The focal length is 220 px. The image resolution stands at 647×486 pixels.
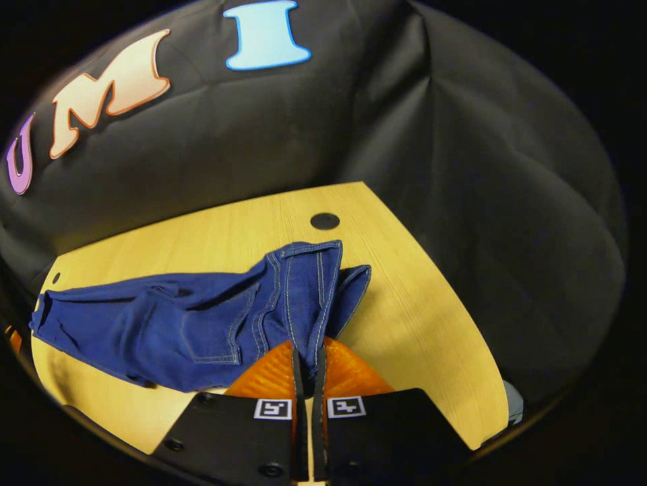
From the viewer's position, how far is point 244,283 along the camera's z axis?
271mm

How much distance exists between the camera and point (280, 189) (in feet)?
1.673

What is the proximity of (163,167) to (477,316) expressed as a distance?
3.274 feet

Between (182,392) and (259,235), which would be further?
(259,235)

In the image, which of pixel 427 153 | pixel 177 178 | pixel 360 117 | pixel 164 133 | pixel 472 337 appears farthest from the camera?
pixel 427 153

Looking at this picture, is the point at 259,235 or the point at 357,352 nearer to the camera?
the point at 357,352

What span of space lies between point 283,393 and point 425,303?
26.3 centimetres

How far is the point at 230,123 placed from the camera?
352mm

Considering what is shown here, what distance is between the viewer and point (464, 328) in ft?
0.773

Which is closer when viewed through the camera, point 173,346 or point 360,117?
point 173,346

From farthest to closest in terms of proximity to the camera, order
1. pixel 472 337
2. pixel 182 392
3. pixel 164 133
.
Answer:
pixel 164 133 → pixel 472 337 → pixel 182 392

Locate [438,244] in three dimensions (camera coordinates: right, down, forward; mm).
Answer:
(398, 1, 671)

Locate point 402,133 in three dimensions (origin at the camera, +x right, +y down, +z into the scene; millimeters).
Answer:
(228, -348, 505)

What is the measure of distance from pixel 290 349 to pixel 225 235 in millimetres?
336

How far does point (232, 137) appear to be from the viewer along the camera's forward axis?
374 millimetres

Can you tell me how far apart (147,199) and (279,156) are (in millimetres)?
342

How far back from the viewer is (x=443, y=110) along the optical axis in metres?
0.421

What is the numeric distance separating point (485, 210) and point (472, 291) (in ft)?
0.980

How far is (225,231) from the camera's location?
0.403 m

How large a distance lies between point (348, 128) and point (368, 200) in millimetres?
211

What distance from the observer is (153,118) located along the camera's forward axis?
0.859 ft

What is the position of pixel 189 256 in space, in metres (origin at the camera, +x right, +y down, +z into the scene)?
(-0.253, 0.027, 0.350)

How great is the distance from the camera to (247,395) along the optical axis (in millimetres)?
67
